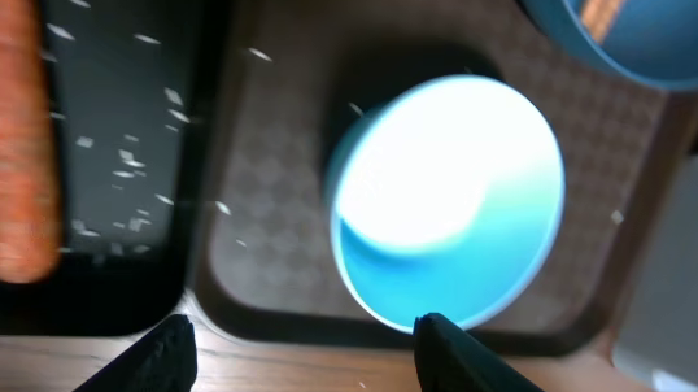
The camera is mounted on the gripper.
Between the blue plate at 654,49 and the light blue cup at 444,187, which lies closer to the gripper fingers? the light blue cup
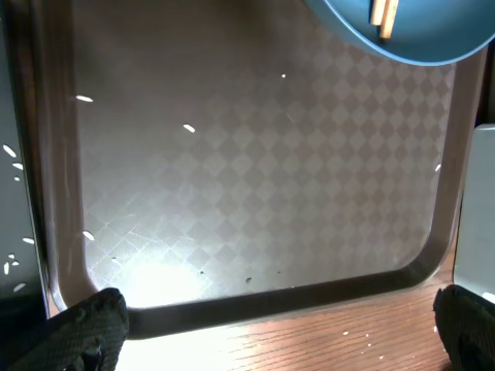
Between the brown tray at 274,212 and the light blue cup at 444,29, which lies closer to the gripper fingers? the brown tray
